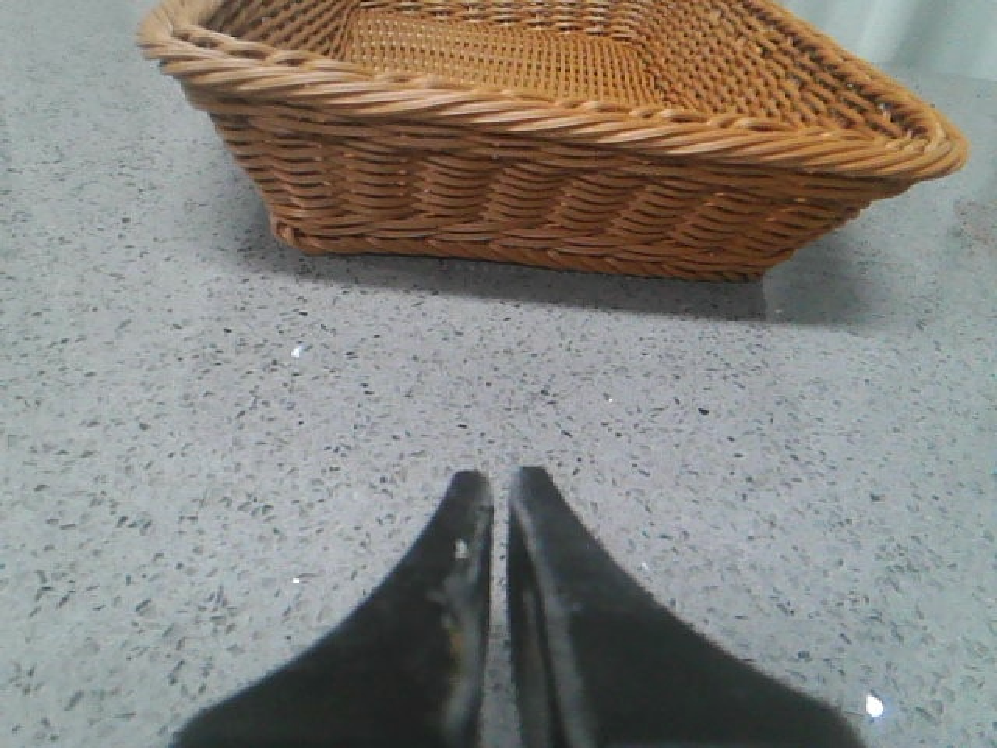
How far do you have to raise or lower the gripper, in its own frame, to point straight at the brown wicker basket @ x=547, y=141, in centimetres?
Go 5.1 cm up.

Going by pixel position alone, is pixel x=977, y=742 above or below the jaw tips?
In the photo, pixel x=977, y=742 is below the jaw tips.

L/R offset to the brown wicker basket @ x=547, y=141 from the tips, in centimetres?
Best guess: 1.5 cm right.

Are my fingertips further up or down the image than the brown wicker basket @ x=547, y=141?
The fingertips are further down in the image.

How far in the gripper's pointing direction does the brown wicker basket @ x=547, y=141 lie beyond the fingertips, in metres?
0.111 m ahead.

